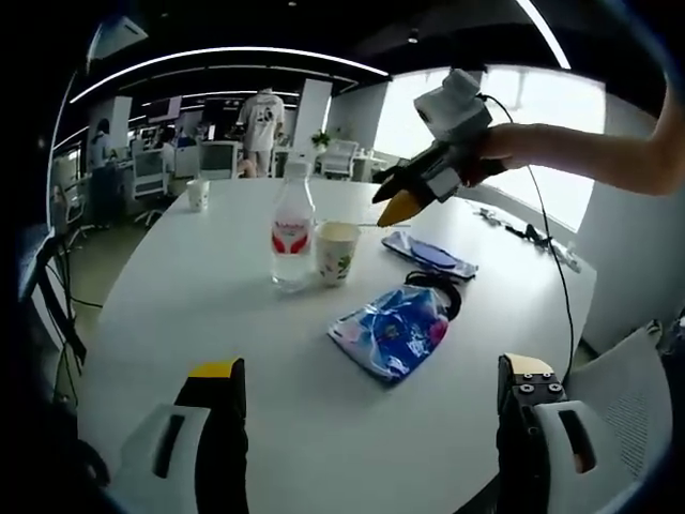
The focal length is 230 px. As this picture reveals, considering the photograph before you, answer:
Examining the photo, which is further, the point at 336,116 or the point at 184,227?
the point at 336,116

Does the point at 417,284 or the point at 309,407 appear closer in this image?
the point at 309,407

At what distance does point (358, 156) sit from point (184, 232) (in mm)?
3259

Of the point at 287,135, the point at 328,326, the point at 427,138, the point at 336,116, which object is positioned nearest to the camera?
the point at 328,326

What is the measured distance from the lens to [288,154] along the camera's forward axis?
2727 millimetres

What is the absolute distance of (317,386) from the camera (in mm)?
196

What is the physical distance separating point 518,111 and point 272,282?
298.1cm

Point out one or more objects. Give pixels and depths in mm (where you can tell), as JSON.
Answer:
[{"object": "white shirt", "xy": [260, 116], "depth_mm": 1892}, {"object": "dark blue flat phone-like slab", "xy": [429, 254], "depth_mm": 484}, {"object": "round white table", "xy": [193, 311], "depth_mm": 228}, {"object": "coiled black cable", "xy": [436, 289]}]

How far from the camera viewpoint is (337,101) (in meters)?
5.13

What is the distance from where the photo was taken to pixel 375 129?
404.4 cm

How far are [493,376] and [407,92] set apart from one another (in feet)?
14.53

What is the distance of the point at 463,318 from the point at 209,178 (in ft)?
7.58

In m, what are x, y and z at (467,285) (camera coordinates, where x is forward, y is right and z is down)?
(0.427, 0.209, 0.044)

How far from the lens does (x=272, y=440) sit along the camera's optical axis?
13.5cm

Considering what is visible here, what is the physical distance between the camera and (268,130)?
79.87 inches

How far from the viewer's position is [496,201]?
2.22 meters

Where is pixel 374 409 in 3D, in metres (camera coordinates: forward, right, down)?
(0.184, 0.009, 0.139)

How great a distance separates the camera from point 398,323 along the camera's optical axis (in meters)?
0.26
